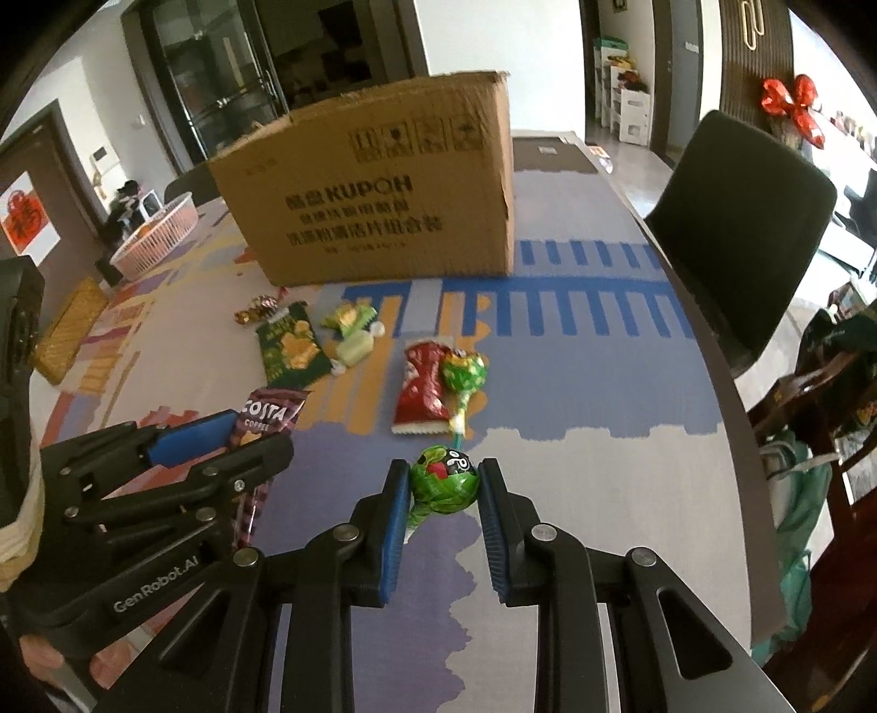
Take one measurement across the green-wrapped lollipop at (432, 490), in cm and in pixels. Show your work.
Real size ~ 2.0 cm
Endpoints: (417, 460), (445, 514)
Size in the image = sqrt((445 - 417)**2 + (514 - 460)**2) = 61 px
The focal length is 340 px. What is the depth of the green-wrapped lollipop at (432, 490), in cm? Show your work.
Depth = focal length * real size / size in the image = 340 * 2.0 / 61 = 11.1 cm
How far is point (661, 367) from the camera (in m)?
0.188
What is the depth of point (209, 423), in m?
0.140
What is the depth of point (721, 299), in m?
0.463
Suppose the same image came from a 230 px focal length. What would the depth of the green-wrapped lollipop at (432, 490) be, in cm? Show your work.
Depth = focal length * real size / size in the image = 230 * 2.0 / 61 = 7.5 cm
